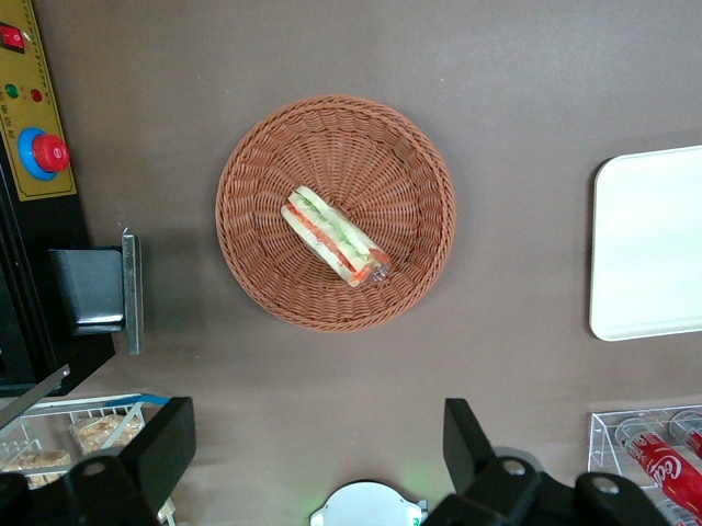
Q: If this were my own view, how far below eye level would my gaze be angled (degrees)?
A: 74 deg
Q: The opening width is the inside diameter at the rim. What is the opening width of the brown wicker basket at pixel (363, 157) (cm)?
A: 27.4 cm
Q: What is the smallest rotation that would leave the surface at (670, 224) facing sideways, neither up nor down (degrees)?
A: 88 deg
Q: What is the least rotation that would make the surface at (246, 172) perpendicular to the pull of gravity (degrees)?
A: 59 deg
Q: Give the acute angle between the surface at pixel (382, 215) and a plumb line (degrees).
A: 86 deg
